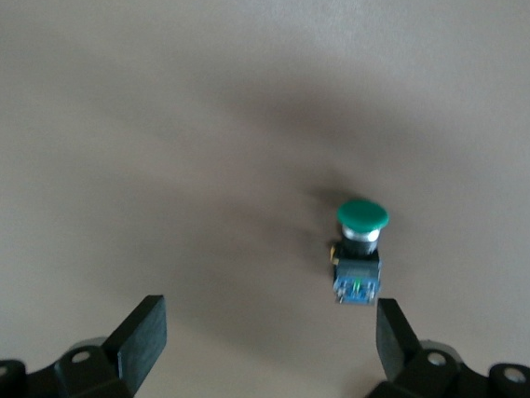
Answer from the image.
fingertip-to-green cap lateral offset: right by 2.4 in
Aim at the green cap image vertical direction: up
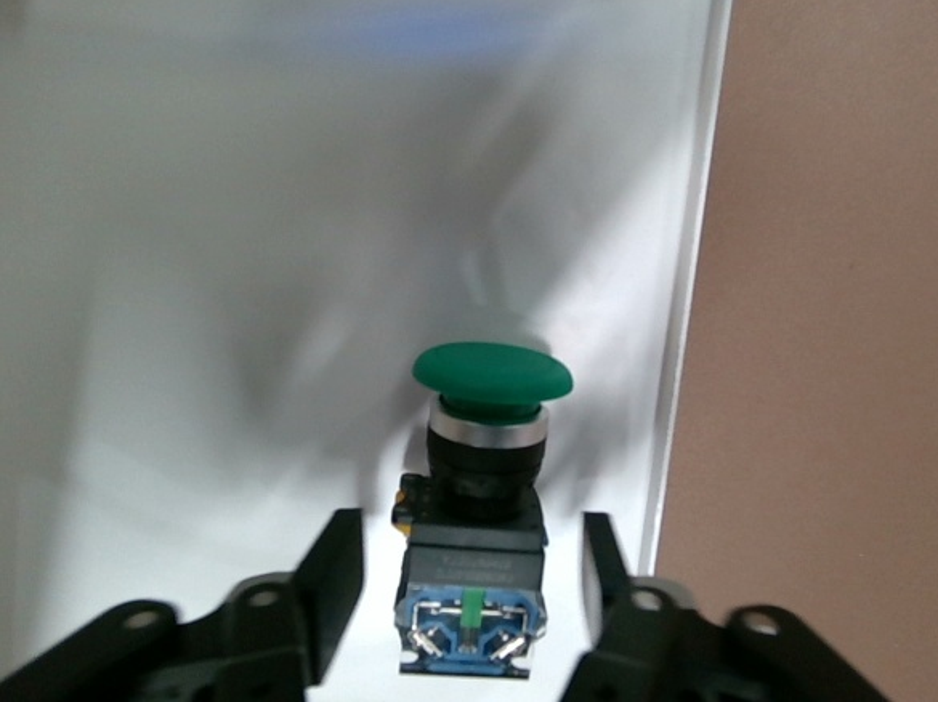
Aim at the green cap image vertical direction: up
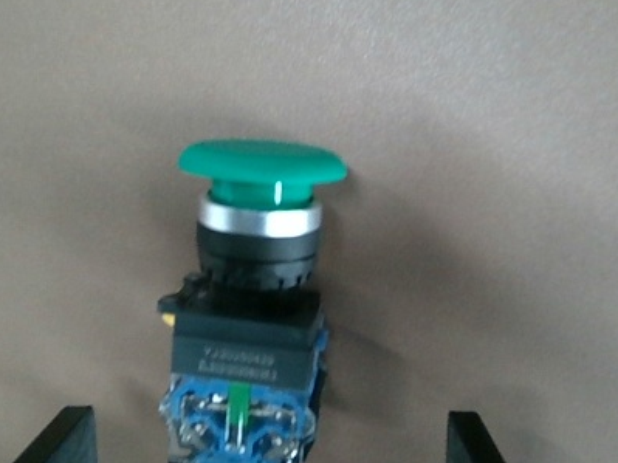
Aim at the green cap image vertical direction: up
